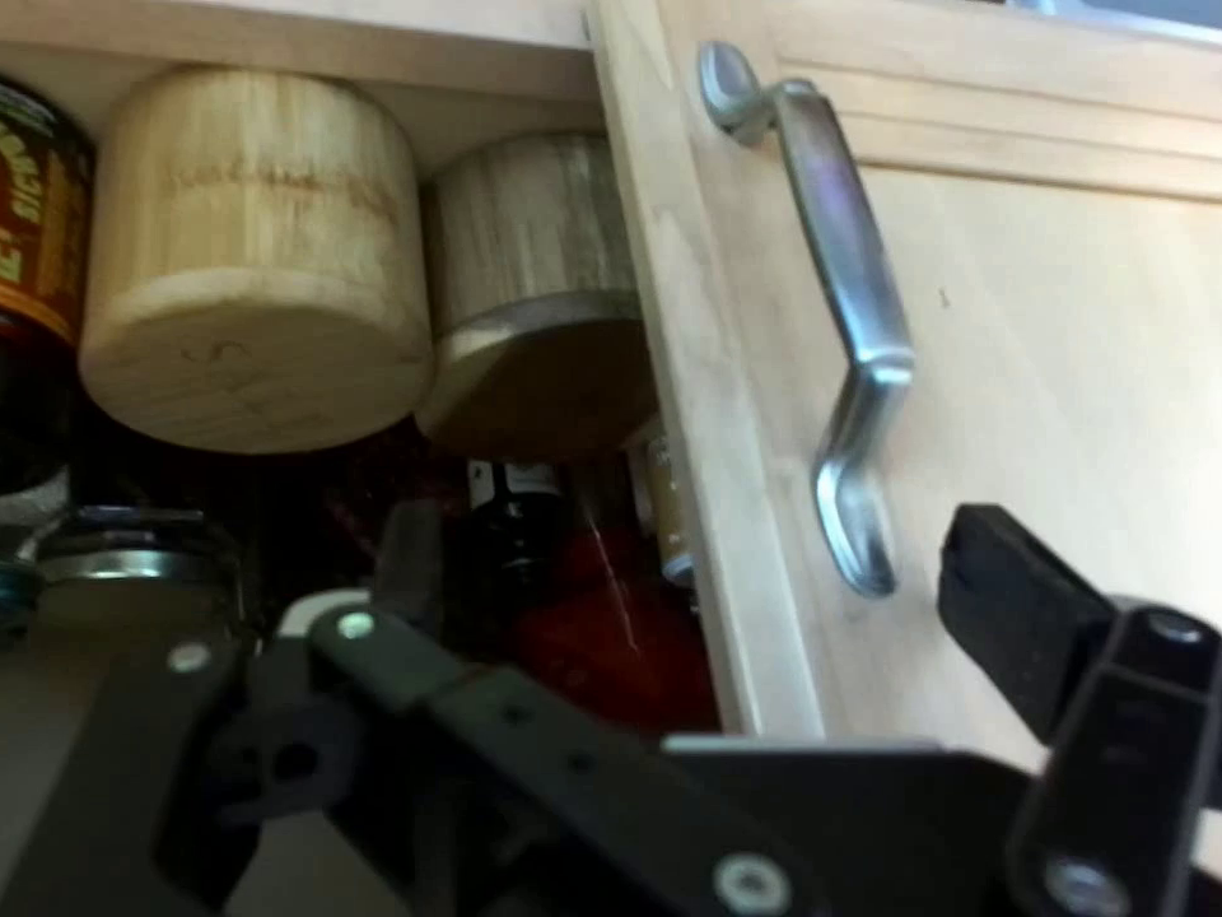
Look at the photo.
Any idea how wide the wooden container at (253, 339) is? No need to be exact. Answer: I'd say 78 millimeters.
